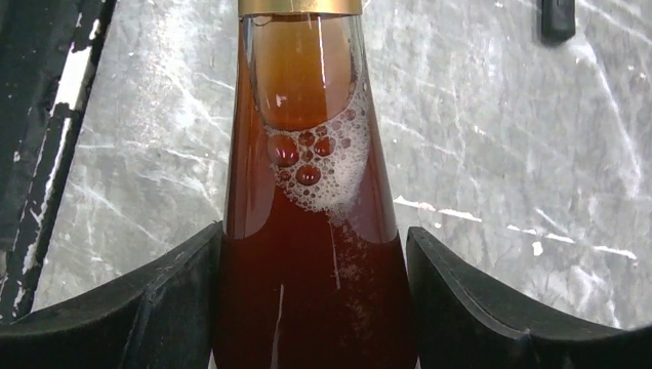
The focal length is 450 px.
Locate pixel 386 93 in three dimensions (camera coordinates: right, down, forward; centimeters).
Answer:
(3.4, -5.0, 24.5)

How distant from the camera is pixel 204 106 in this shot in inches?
9.20

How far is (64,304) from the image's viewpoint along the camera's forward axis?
85 mm

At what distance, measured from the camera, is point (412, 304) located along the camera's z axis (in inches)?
4.83

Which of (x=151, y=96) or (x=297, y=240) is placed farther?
(x=151, y=96)

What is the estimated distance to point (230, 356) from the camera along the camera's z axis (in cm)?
11.6

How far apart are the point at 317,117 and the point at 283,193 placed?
0.064 ft

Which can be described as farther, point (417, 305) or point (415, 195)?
point (415, 195)

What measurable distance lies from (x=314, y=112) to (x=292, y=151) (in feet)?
0.034

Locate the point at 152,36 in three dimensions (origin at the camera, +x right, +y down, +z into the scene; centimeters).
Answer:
(-9.1, -7.8, 23.3)

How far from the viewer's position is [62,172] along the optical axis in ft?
0.736

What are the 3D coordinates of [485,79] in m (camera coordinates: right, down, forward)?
(0.091, -0.060, 0.252)

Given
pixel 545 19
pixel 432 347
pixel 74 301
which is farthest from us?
pixel 545 19

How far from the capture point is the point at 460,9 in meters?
0.253

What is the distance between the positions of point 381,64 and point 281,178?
161 millimetres

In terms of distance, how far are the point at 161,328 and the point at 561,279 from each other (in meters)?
0.233

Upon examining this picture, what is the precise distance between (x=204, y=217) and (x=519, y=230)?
0.173 metres

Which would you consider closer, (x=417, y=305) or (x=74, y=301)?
(x=74, y=301)

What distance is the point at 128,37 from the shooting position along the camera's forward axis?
231 millimetres

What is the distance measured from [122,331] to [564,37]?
26.8cm

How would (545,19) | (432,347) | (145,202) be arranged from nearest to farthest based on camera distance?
(432,347), (145,202), (545,19)

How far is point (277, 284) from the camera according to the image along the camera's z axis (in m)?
0.107

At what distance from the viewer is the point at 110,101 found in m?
0.229
